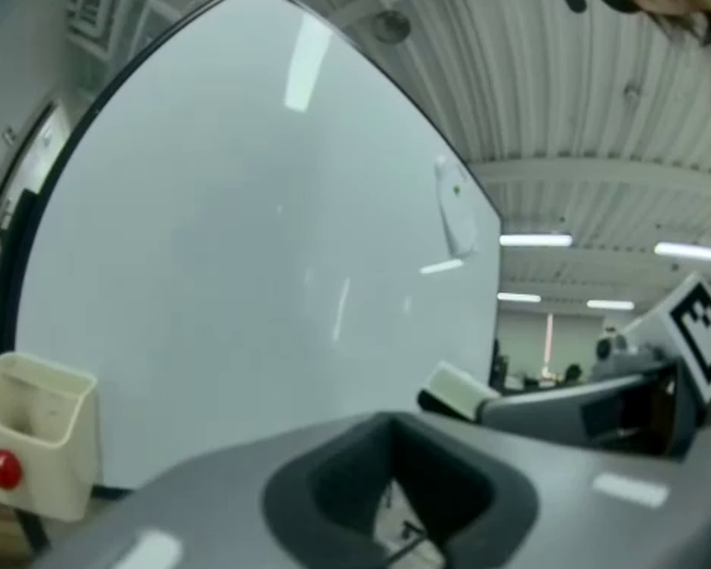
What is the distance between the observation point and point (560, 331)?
399.5 cm

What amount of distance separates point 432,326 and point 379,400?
228 millimetres

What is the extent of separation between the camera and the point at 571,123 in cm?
112.0

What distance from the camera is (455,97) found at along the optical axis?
1.396 meters

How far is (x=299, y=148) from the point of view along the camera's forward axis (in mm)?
346

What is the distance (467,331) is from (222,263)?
67.3 cm

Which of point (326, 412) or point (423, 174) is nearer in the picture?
point (326, 412)

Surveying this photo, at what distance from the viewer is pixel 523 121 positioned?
1.341 metres

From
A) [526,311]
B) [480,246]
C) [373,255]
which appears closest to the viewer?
[373,255]

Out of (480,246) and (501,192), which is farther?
(501,192)

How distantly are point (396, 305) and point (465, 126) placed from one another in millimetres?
2027

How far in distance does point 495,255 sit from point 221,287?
0.976 metres

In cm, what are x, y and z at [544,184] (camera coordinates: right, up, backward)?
(196.8, 111.9, -184.6)

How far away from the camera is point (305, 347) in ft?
1.104

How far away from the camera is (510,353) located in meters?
4.685

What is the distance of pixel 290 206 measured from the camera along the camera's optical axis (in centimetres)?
33.5

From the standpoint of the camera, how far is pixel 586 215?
192.1cm

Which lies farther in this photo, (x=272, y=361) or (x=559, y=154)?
(x=559, y=154)

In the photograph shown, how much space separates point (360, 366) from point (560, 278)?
519.5 centimetres

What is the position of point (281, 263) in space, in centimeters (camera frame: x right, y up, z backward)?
(-10.5, 3.0, -32.3)

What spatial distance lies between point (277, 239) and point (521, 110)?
2.122 meters

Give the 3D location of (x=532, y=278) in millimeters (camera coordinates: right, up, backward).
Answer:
(3696, 175, -3948)

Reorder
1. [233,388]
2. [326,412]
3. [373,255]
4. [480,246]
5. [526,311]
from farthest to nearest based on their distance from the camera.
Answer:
[526,311] → [480,246] → [373,255] → [326,412] → [233,388]
